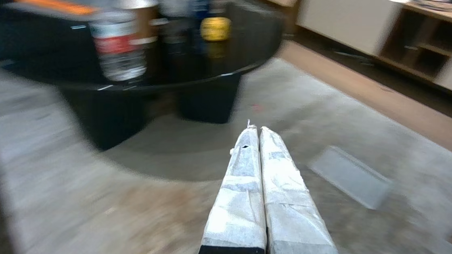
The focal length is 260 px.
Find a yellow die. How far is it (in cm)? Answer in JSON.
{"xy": [215, 25], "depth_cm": 69.8}
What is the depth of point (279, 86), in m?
1.41
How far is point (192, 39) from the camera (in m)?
0.73
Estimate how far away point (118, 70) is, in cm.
52.4
